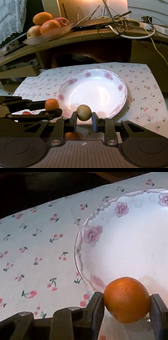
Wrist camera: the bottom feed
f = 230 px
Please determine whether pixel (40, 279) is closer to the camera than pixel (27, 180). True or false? True.
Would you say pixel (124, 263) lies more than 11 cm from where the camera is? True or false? True.
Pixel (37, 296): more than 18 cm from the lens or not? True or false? True.
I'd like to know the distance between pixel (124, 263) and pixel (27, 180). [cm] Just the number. 27.6
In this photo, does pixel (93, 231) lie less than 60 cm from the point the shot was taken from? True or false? True.
